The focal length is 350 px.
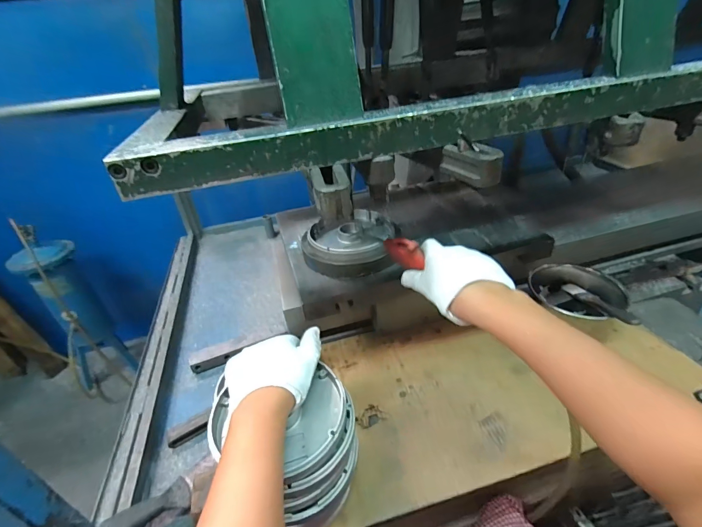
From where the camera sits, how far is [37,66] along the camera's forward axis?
4.656 feet

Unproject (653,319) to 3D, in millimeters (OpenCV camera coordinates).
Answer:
(573, 106, 667)

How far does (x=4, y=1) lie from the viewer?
1.27 metres

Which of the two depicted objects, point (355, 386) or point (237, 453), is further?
point (355, 386)

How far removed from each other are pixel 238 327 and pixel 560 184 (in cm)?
118.3

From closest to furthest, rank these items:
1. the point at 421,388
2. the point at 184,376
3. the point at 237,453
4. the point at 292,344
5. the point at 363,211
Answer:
the point at 237,453, the point at 292,344, the point at 421,388, the point at 363,211, the point at 184,376

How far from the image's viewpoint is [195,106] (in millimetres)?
567

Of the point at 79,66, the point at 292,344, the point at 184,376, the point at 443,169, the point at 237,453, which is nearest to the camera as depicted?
the point at 237,453

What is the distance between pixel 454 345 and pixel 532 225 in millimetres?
256

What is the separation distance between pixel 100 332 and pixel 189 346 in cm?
106.1

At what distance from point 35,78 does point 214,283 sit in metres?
1.21

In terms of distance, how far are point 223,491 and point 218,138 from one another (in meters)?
0.29

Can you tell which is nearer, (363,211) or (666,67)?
(666,67)

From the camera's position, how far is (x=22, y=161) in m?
1.54

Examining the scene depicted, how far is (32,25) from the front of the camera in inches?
52.72

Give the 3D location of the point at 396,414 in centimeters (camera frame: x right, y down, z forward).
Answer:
(6.7, 22.5, 52.3)

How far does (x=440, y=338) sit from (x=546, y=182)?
973mm

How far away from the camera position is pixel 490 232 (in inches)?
23.65

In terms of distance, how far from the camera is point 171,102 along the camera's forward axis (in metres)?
0.46

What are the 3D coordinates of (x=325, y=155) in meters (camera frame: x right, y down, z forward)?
(-0.023, -0.099, 0.323)

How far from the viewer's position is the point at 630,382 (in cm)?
27.3

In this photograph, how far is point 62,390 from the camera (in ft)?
5.22

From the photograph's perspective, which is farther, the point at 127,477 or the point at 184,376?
the point at 184,376
